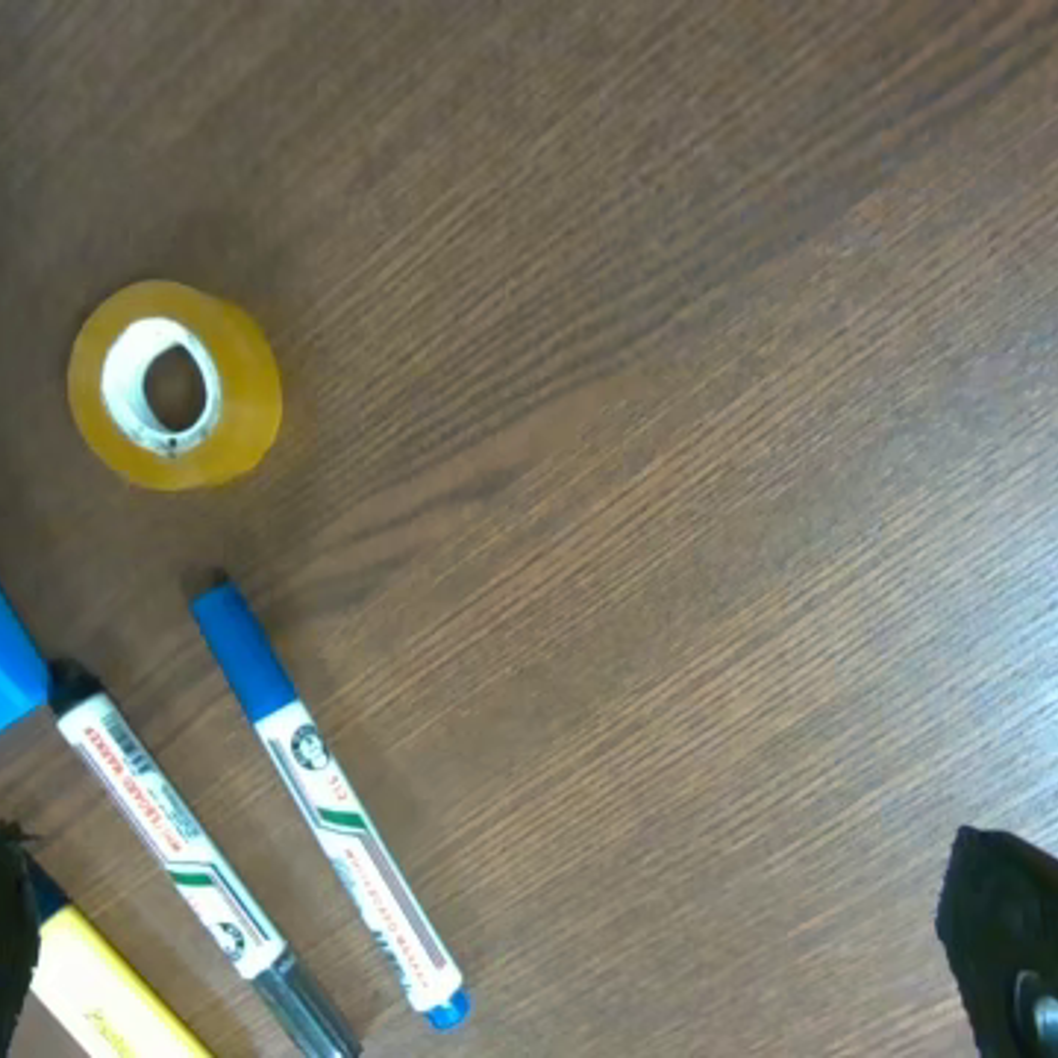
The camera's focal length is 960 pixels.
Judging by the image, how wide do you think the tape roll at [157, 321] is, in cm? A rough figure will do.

Approx. 6 cm

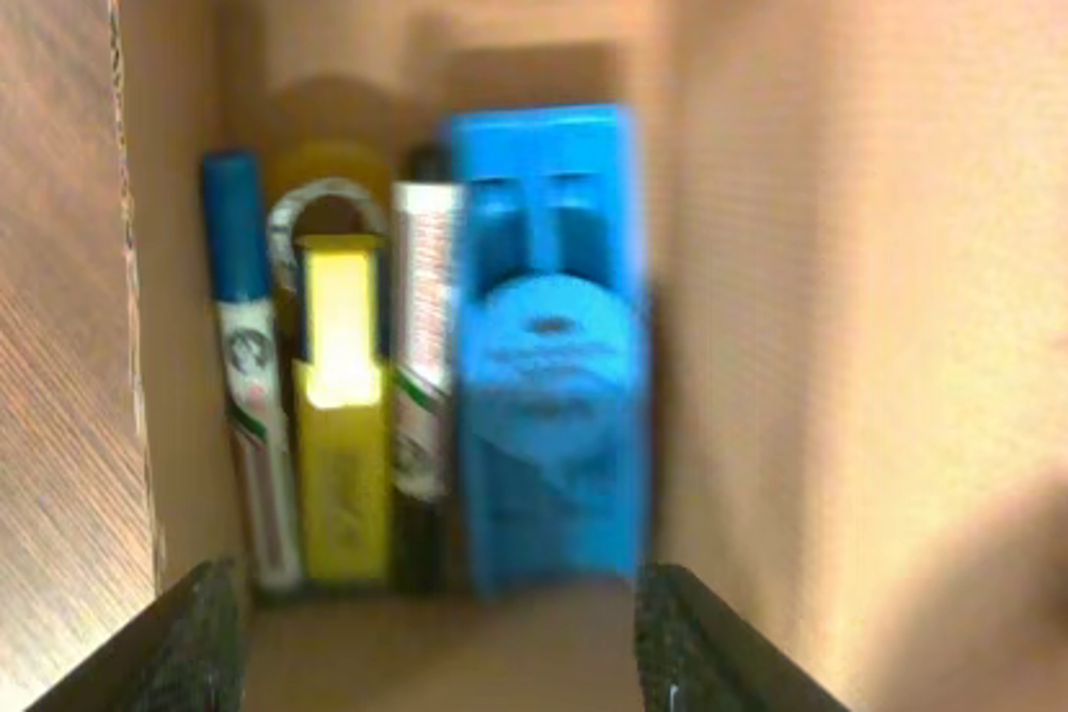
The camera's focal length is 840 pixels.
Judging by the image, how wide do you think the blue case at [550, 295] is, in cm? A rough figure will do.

Approx. 5 cm

